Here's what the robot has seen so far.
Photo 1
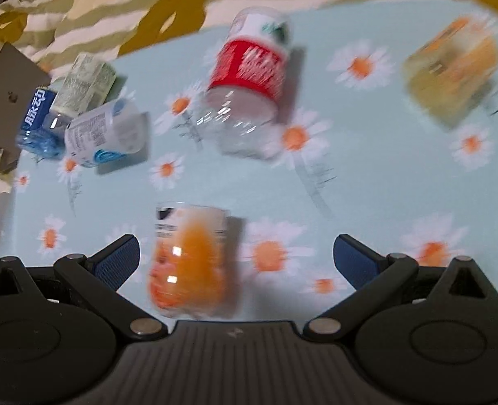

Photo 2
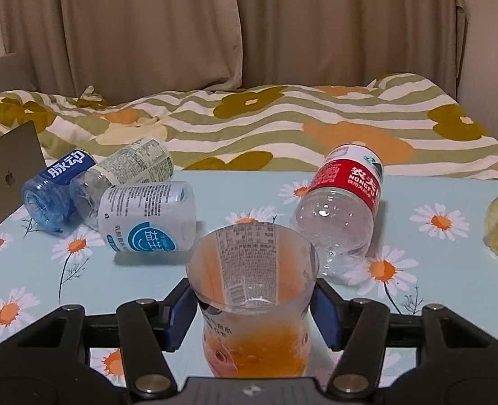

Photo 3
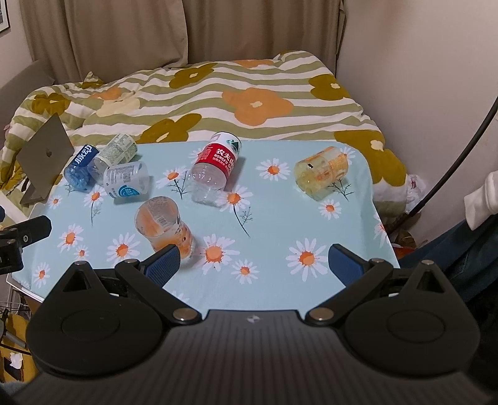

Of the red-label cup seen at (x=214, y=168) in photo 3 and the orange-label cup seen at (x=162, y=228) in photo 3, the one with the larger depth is the red-label cup.
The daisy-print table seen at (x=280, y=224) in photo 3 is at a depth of 0.35 metres.
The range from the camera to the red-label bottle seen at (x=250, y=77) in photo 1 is 0.22 metres.
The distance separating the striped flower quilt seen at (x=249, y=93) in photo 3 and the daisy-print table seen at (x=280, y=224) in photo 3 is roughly 0.76 metres.
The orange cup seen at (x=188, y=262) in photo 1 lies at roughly 0.21 metres from the camera.
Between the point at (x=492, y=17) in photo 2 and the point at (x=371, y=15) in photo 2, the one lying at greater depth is the point at (x=371, y=15) in photo 2.
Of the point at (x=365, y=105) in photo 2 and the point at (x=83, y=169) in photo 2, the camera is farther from the point at (x=365, y=105) in photo 2.
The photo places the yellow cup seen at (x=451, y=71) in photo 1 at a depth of 0.17 metres.
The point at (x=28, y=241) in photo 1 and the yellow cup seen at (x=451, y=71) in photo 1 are 0.51 metres apart.
